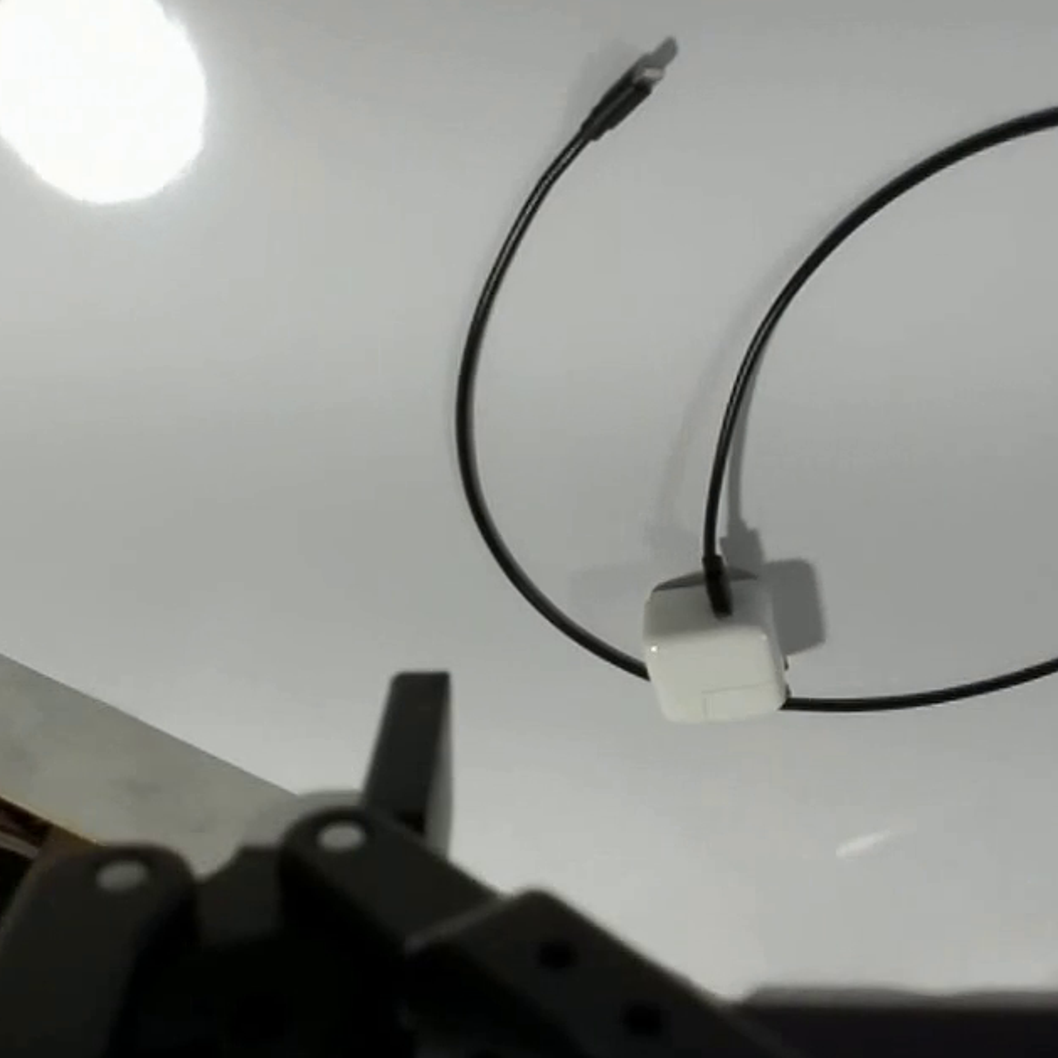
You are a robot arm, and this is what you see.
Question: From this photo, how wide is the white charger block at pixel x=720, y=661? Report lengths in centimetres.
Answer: Approximately 4.6 centimetres

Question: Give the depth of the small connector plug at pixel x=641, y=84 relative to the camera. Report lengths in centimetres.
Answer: Approximately 32.1 centimetres

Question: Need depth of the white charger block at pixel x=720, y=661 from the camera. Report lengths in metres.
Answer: Approximately 0.427 metres

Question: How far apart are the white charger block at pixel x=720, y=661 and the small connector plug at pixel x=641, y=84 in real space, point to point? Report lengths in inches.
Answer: Approximately 7.6 inches

